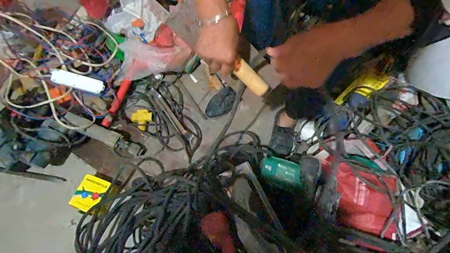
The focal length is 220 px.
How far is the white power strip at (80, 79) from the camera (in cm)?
84.3
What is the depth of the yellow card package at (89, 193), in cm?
75.9
